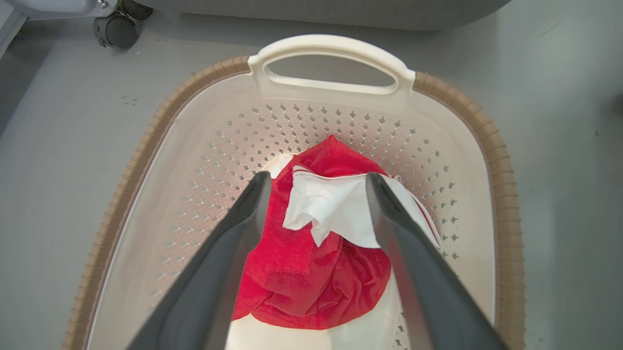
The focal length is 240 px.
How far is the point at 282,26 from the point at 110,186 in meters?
0.358

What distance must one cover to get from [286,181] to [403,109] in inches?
4.91

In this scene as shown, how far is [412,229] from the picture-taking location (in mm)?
76

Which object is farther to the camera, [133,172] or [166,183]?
[166,183]

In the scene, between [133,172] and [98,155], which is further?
[98,155]

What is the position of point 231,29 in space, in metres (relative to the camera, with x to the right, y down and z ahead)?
(-0.134, -0.232, 0.396)

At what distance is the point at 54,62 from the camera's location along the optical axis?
433 mm

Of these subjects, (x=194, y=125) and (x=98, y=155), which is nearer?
(x=194, y=125)

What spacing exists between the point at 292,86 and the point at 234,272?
0.493 ft

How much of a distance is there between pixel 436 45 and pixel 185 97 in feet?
1.131

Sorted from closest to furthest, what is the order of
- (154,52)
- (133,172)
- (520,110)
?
1. (133,172)
2. (520,110)
3. (154,52)

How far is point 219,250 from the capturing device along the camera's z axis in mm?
68

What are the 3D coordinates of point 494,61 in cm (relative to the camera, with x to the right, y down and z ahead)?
(25.6, -14.8, 32.5)

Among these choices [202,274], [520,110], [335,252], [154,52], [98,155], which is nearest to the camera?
[202,274]

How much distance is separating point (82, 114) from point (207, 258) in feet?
1.615

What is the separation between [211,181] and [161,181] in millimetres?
51

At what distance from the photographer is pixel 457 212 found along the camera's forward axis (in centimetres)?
17.2

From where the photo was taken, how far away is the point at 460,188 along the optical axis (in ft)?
0.557

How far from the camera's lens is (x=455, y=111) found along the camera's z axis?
155mm

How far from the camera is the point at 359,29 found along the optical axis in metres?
0.364

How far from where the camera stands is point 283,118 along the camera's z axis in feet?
0.734

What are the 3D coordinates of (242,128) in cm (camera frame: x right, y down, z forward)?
(-6.4, -3.6, 22.0)

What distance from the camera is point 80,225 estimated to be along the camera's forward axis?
326 millimetres
